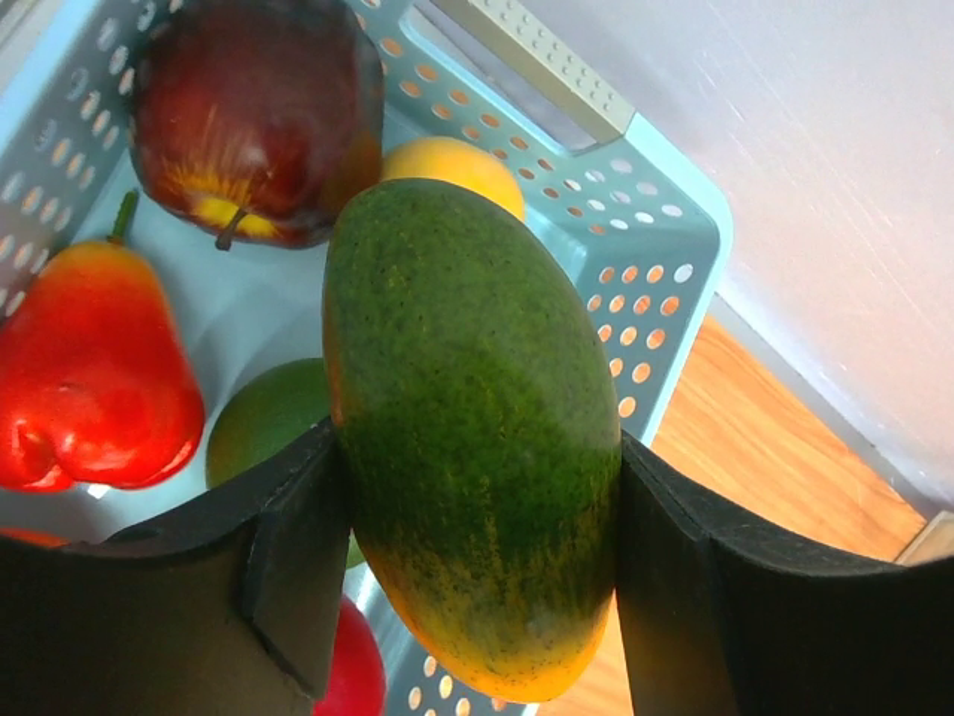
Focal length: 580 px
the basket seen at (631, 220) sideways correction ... right by 6.0 cm
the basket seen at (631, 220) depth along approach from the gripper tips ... 12.6 cm
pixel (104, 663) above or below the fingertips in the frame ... below
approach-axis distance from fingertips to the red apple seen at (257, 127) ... 7.0 cm
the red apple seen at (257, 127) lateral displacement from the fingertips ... left by 6.4 cm
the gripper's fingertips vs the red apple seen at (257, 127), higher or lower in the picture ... lower
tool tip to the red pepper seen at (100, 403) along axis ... 1.1 cm
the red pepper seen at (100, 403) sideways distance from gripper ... left by 10.7 cm
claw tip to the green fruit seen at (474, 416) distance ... 5.1 cm
